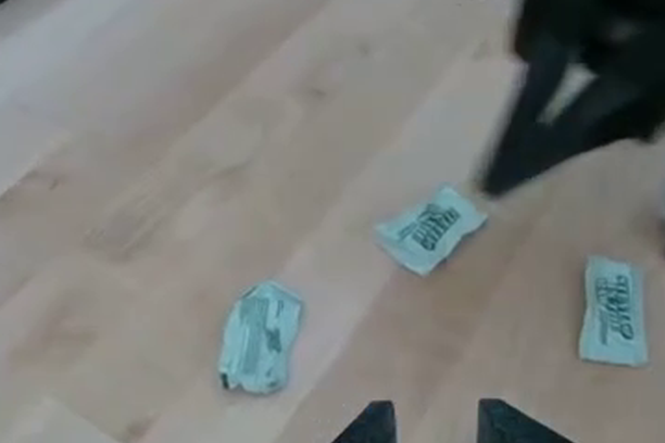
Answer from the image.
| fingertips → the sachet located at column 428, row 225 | 0.212 meters |
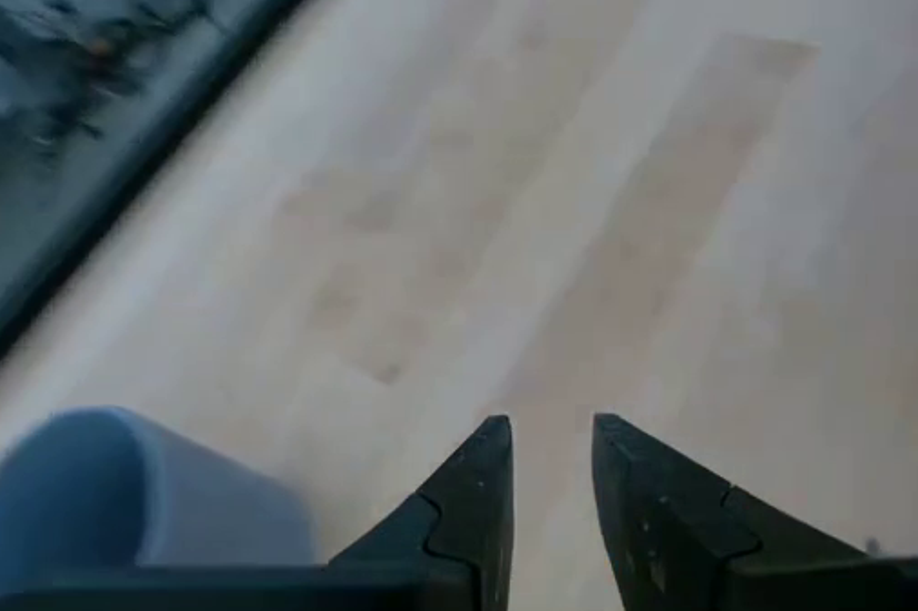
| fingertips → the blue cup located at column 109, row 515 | 0.211 meters |
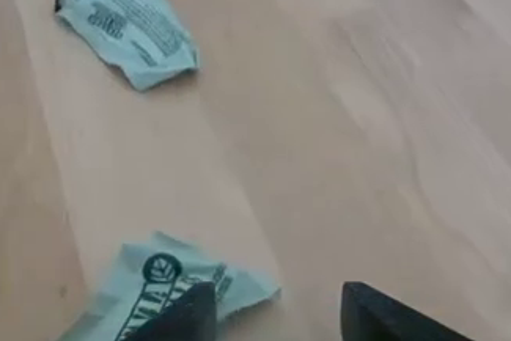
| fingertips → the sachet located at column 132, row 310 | 0.032 meters |
